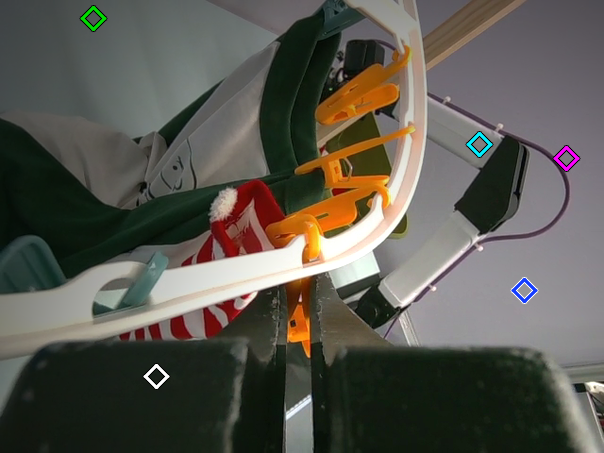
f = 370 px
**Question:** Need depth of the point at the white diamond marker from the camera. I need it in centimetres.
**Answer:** About 3.2 centimetres from the camera.

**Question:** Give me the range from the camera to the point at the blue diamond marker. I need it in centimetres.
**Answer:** Roughly 81.5 centimetres.

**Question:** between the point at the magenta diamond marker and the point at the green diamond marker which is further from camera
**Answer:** the point at the magenta diamond marker

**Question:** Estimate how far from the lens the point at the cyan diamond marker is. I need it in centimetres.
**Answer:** It's roughly 53.6 centimetres from the lens.

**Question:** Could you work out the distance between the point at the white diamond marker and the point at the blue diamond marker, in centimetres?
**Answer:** Estimated: 94.6 centimetres.

